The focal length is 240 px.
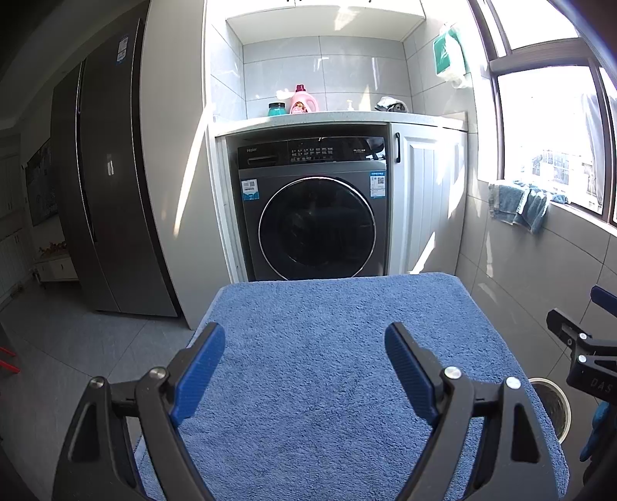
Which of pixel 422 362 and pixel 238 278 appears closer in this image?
pixel 422 362

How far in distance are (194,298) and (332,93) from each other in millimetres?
1464

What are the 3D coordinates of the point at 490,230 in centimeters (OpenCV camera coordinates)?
(78.4, -12.5, 77.1)

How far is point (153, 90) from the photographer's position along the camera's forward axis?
63.4 centimetres

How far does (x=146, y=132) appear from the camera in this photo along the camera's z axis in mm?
716

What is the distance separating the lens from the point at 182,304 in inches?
42.19

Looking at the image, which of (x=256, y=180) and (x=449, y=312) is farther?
(x=256, y=180)

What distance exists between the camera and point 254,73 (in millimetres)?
1186

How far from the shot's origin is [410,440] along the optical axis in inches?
7.97

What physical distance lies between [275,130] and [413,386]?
970 mm

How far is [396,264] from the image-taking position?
1.070 m

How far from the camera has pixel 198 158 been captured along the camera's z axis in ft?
2.560

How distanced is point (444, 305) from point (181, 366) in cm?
49.3

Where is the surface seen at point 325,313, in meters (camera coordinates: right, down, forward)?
(0.041, 0.106, 0.457)

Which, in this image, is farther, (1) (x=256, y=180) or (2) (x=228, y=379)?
(1) (x=256, y=180)

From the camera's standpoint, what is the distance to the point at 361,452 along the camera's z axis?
0.661 ft

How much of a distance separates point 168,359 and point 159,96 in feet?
3.889
